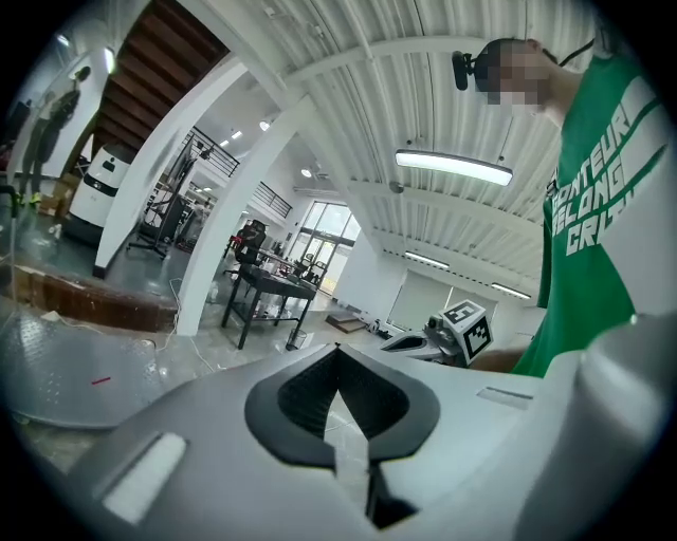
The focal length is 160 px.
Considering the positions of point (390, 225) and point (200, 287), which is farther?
point (390, 225)

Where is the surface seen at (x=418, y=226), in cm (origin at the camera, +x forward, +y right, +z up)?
(321.1, 177.0, 90.3)

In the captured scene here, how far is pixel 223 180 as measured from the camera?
5.359 meters

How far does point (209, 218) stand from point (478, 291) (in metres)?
6.731

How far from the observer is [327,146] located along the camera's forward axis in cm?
192.0

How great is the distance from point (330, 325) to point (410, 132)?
13.257ft

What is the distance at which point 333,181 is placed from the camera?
2.542 m

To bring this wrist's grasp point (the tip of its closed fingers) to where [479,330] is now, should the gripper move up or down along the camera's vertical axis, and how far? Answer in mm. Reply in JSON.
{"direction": "down", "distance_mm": 42}

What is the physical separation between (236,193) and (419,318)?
5.767 meters

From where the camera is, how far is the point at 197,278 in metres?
1.164

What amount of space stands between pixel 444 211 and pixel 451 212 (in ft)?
0.360

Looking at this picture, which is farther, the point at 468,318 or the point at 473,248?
the point at 473,248

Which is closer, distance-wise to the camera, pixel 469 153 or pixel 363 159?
pixel 469 153

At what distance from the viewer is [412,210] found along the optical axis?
2794 millimetres

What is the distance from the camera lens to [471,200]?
1792 millimetres

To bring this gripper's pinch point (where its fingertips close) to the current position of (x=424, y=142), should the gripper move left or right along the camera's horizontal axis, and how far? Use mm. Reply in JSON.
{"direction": "right", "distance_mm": 960}

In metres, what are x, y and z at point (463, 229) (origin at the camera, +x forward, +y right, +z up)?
(2.504, 2.373, 0.718)

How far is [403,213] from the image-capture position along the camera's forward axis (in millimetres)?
2798

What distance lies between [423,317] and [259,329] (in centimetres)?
498.4

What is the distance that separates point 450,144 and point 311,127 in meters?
1.602

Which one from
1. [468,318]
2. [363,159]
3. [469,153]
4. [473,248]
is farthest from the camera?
[473,248]

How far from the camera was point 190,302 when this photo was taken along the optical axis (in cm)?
115.4

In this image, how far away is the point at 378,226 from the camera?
4.169 metres

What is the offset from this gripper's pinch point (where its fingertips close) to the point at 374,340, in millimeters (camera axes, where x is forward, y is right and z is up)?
(4126, 1071, -1998)

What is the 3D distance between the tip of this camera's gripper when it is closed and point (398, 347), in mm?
201

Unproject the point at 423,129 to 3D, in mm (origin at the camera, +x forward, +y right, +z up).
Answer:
(1238, 904, 1447)

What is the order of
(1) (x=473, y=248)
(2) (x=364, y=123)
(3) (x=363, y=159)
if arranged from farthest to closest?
(1) (x=473, y=248) → (3) (x=363, y=159) → (2) (x=364, y=123)
